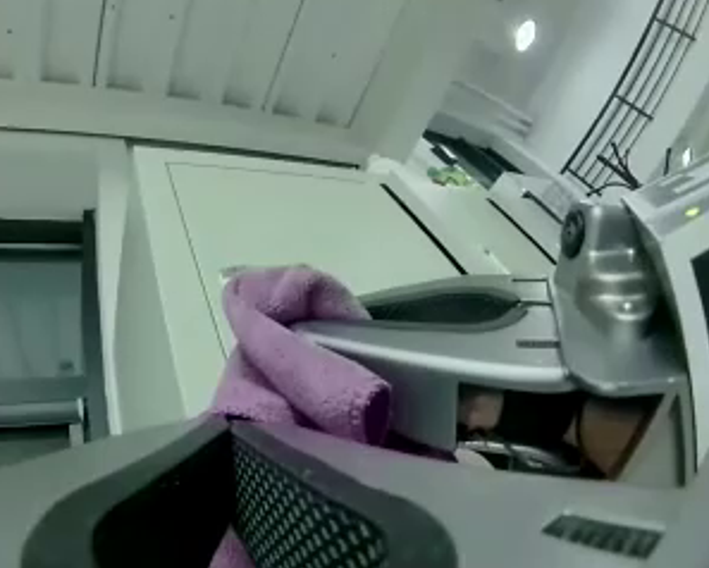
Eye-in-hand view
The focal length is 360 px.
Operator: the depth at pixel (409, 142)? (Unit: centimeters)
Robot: about 171.1 centimeters
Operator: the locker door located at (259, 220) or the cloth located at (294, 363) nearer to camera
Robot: the cloth
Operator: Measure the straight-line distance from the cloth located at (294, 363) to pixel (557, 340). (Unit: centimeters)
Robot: about 8.4 centimeters
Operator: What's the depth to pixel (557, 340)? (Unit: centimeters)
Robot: about 11.0 centimeters
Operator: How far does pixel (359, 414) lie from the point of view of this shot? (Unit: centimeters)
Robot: about 10.7 centimeters
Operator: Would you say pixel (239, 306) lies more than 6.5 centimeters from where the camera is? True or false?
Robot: true
